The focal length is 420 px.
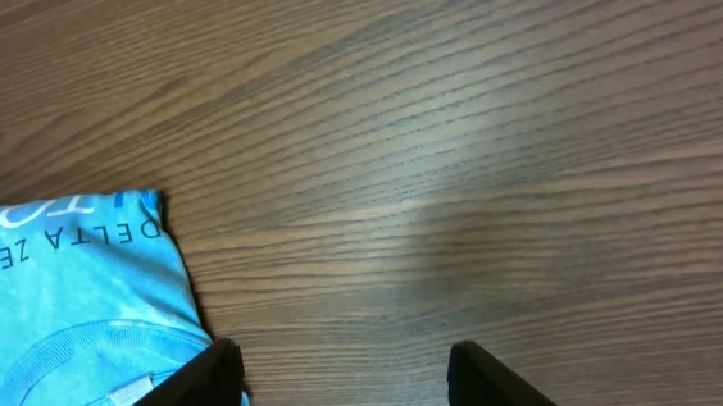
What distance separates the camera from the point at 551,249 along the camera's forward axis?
25.8cm

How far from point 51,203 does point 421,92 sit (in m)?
0.277

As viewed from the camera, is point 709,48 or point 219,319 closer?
point 709,48

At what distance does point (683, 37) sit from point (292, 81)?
0.231 metres

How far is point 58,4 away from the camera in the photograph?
1.036 ft

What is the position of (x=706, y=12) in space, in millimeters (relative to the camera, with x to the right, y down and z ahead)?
(189, -105, 236)

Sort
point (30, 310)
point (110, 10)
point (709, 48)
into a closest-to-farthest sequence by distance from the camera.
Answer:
point (709, 48) → point (30, 310) → point (110, 10)

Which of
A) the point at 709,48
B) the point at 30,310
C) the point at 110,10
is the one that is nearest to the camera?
the point at 709,48

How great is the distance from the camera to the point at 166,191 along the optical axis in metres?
0.306

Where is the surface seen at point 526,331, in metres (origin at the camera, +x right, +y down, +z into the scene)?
(0.103, 0.080, 0.263)

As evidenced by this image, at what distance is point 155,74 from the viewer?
0.303 meters

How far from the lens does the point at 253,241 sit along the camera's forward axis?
0.295 m

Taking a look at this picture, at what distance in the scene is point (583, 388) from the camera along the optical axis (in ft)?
0.848

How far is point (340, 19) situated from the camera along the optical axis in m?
0.275

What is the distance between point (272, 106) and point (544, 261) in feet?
0.669

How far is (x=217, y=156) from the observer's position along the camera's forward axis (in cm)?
29.7

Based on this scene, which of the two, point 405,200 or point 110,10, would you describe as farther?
point 110,10

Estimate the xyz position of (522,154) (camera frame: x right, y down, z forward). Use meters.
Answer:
(0.098, -0.030, 0.258)

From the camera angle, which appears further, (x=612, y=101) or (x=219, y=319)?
(x=219, y=319)

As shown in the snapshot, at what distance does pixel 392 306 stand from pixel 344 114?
13.2 cm

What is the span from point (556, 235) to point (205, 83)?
0.257 meters

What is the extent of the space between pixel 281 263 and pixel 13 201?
0.801 ft

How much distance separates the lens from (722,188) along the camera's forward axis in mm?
239
